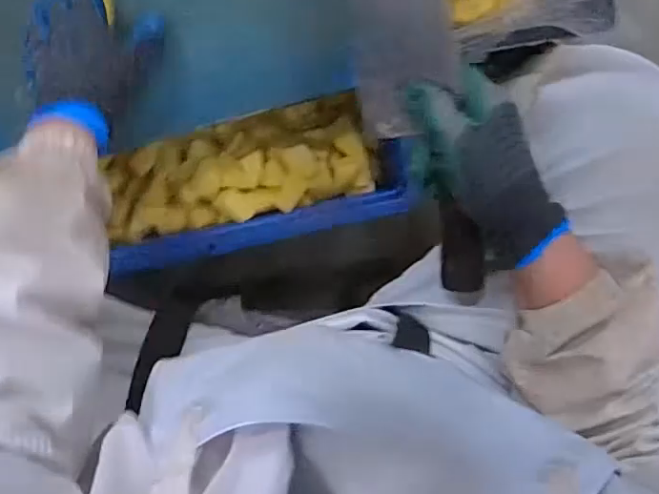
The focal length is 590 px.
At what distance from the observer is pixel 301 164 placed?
55.7 centimetres

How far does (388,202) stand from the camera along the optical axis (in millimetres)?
555

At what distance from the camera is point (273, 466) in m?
0.21

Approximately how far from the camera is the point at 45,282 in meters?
0.29

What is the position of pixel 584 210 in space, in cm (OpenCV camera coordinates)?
(17.1, -2.3, 36.4)

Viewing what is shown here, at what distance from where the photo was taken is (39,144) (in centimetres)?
34.2

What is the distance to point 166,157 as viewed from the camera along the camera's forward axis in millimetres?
583

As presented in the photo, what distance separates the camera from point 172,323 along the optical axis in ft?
1.57

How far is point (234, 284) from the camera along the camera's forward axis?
52.1 cm

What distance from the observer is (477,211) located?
1.210 ft

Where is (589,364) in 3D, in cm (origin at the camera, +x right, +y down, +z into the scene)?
(16.2, 6.9, 32.9)

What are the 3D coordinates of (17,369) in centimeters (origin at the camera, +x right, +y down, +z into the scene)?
(-14.9, 6.1, 25.2)
